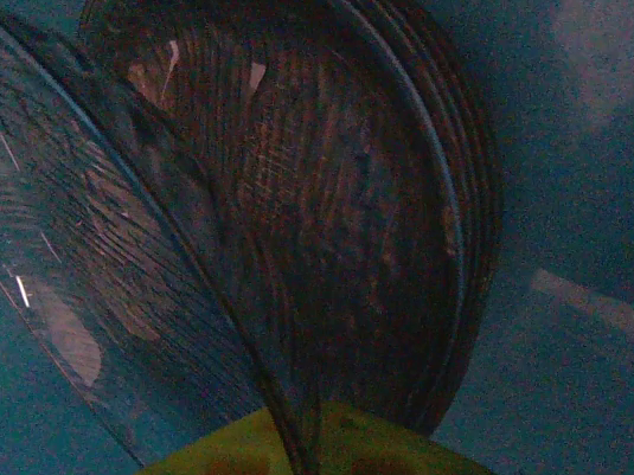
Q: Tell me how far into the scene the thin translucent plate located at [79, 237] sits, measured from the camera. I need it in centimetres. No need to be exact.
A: 14cm
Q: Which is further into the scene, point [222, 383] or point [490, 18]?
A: Point [222, 383]
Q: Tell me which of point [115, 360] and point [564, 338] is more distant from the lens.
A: Point [115, 360]
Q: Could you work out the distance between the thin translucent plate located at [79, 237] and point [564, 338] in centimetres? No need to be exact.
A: 14cm
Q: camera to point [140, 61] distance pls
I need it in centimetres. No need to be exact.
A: 14cm
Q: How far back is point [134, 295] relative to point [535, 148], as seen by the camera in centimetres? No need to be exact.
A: 4cm
